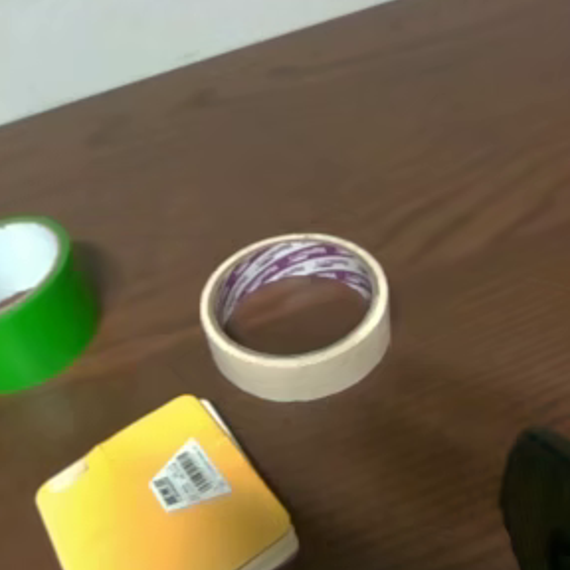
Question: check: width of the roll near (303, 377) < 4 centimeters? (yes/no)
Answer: No.

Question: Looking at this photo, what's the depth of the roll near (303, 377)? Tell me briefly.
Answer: The depth of the roll near (303, 377) is 27.7 centimeters.

